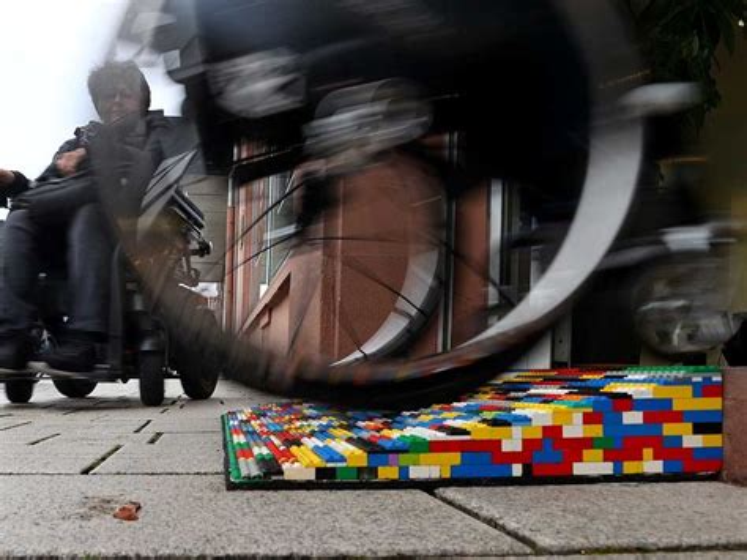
Q1. From end to end, how long is the yellow lego brick seen at (698, 404) in millimetres? Digits only.
A1. 32

